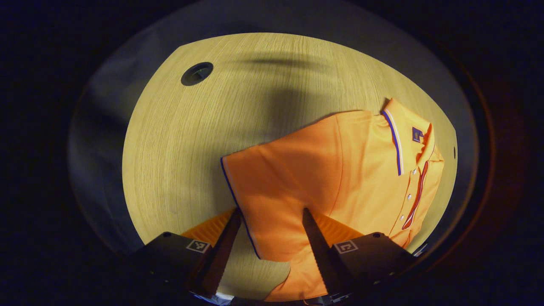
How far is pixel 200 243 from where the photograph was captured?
61mm

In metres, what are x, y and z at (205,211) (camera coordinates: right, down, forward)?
(-0.085, 0.081, 0.144)

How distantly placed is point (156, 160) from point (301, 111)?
220 mm

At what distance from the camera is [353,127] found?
142 millimetres

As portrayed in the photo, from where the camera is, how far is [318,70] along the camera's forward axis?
15.0 cm

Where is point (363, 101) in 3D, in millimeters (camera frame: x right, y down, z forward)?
(128, -86, 145)

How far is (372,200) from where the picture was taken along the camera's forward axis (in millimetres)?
136

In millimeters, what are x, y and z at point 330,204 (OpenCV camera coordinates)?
(68, 64, 137)

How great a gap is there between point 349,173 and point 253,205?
117 millimetres

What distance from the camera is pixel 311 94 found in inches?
5.84

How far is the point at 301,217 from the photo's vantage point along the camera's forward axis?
5.39 inches

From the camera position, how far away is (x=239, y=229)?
0.143 meters

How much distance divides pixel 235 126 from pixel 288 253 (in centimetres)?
19.4

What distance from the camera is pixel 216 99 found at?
5.99 inches

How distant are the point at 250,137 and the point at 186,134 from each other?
3.43 inches

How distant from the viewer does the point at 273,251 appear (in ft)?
0.434

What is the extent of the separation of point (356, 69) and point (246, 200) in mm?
274

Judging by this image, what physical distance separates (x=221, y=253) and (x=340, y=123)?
0.187m
